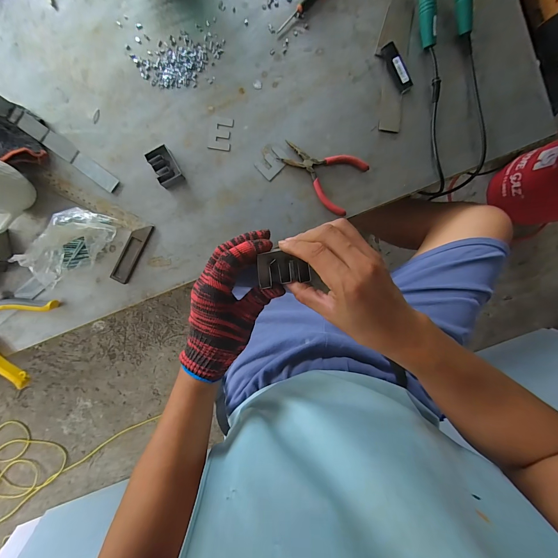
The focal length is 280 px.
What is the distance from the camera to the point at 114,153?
47.8cm

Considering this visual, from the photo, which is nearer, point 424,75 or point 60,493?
point 424,75

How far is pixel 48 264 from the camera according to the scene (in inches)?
17.89

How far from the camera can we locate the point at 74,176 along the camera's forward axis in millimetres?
475

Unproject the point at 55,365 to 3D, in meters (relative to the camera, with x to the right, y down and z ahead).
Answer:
(-0.978, 0.378, 1.239)

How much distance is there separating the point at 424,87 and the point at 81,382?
1.555 meters

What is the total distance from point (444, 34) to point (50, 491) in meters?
2.076

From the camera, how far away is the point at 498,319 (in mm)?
1357

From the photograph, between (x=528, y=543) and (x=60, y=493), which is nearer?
(x=528, y=543)

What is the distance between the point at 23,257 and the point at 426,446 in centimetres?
57.0

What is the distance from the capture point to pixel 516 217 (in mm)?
1141

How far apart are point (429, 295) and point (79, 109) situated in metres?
0.672

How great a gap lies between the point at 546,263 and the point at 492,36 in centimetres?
124.3

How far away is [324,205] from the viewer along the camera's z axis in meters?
0.495

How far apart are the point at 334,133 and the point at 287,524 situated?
0.532 metres

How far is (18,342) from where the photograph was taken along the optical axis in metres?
0.488

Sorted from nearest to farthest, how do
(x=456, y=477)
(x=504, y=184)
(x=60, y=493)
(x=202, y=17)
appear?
(x=456, y=477)
(x=202, y=17)
(x=504, y=184)
(x=60, y=493)

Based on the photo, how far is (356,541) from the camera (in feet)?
0.662

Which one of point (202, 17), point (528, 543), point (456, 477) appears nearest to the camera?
point (528, 543)

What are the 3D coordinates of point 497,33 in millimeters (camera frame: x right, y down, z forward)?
(383, -430, 497)

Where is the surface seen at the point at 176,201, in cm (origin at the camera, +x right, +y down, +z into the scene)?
(-17.5, -13.3, 48.7)

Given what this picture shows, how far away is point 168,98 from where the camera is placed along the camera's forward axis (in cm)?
47.4
